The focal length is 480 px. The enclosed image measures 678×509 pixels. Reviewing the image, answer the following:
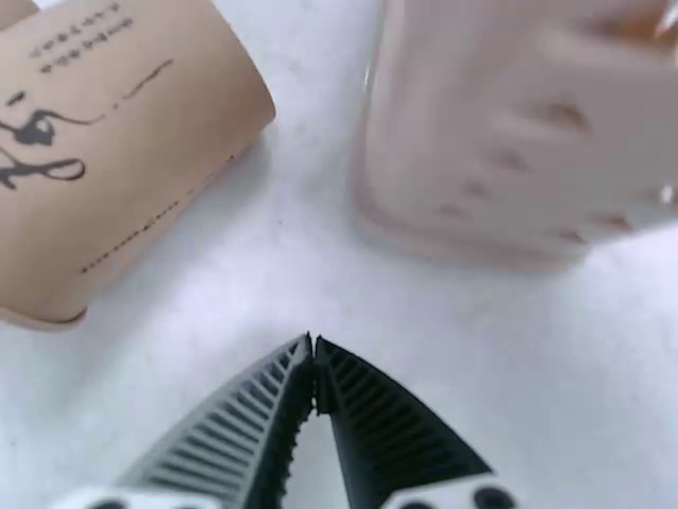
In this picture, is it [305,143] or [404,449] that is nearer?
[404,449]

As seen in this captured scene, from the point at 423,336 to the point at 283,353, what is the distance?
0.217 ft

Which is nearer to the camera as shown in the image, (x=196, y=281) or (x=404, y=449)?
(x=404, y=449)

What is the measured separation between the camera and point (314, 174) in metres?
0.185

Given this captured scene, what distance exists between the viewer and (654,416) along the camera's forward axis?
0.523 ft

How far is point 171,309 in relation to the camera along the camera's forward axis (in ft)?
0.583

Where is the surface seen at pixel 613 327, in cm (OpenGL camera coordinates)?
(9.7, -2.7, -16.4)

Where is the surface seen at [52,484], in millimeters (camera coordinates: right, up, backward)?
(-94, -81, -165)

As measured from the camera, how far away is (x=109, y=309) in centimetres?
17.7

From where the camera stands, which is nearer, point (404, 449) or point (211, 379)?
point (404, 449)

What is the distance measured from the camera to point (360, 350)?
6.72 inches

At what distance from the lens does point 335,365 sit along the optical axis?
4.83 inches

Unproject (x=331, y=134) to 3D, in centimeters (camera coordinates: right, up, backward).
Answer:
(0.1, 4.4, -18.7)

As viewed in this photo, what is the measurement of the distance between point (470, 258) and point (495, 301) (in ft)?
0.058

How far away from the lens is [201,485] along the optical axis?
0.084m

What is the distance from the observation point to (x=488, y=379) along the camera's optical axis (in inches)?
6.55

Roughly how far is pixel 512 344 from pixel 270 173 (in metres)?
0.108

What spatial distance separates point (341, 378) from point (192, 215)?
0.317 ft

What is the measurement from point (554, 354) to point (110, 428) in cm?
15.6

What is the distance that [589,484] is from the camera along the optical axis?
0.517 feet

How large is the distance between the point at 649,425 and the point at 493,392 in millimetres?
51
